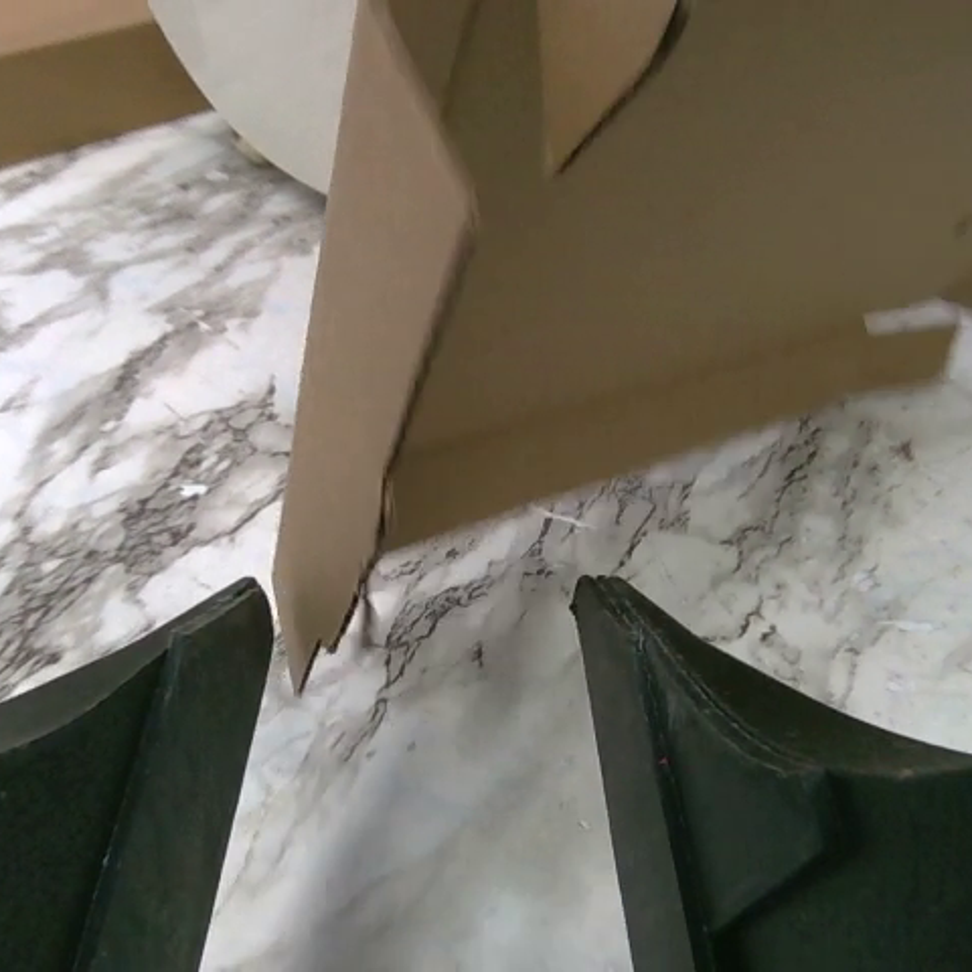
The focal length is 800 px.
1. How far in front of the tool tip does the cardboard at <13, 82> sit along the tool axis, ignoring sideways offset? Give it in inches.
12.4 inches
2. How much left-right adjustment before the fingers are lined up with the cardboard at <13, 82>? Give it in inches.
8.1 inches left
